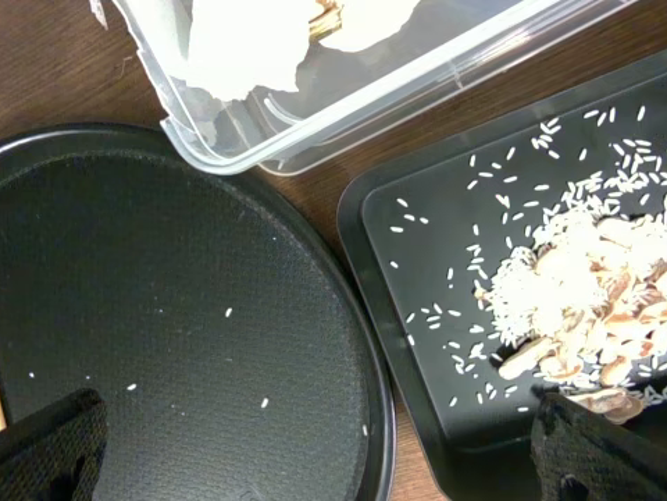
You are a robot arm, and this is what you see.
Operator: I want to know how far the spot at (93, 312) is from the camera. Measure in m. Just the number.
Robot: 0.291
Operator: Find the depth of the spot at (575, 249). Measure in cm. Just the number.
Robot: 24.3
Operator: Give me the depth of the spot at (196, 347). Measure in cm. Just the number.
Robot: 28.3
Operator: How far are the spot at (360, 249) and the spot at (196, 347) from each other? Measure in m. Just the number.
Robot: 0.122
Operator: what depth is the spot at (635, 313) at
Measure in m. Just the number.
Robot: 0.241
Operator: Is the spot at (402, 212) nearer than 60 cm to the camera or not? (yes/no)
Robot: yes
